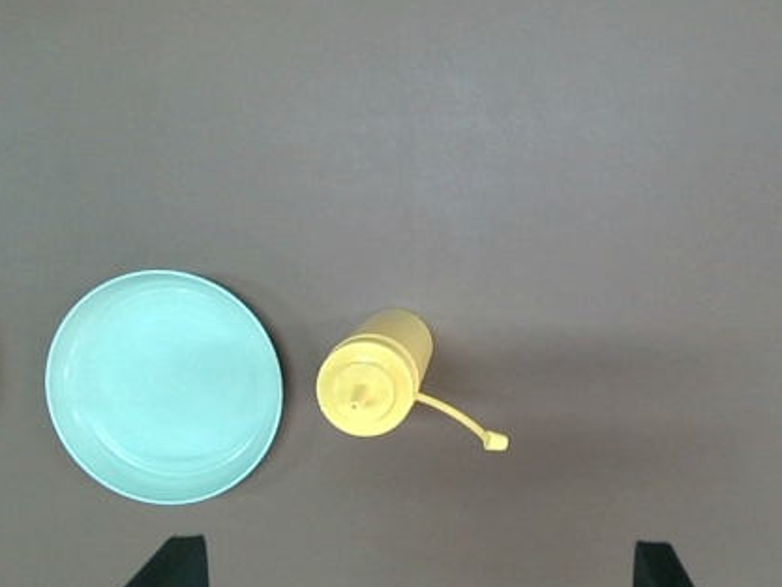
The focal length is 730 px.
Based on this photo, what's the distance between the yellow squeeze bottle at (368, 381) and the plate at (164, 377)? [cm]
26.2 centimeters.
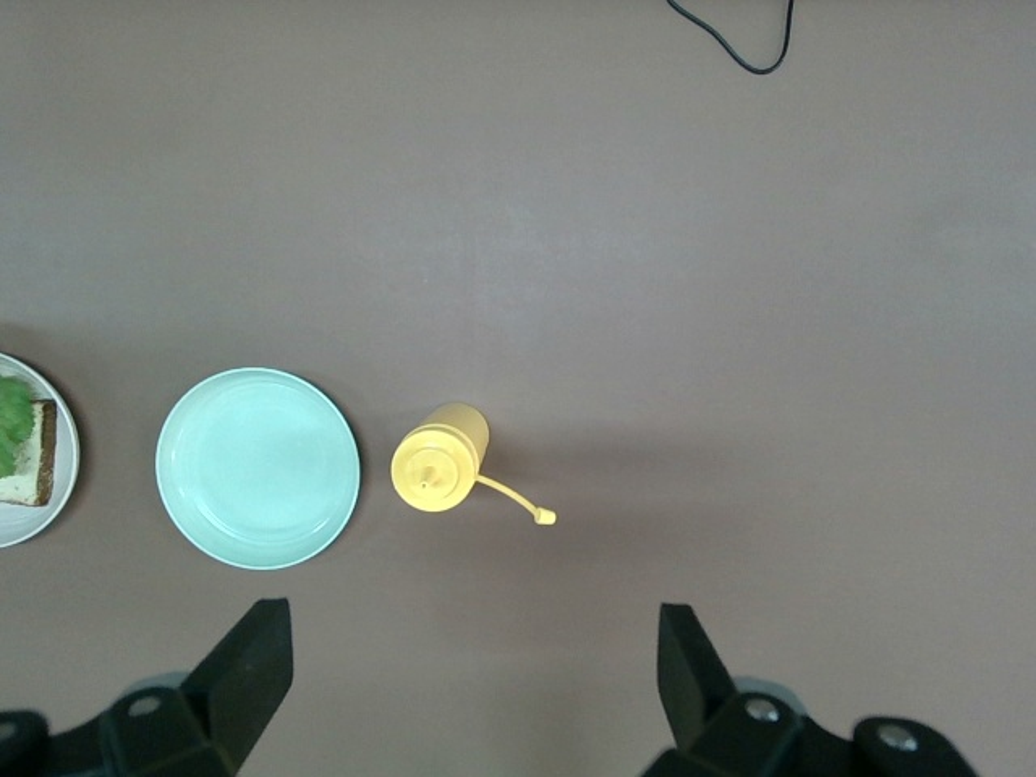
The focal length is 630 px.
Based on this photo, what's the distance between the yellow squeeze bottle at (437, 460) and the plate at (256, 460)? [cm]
26.5 centimeters.
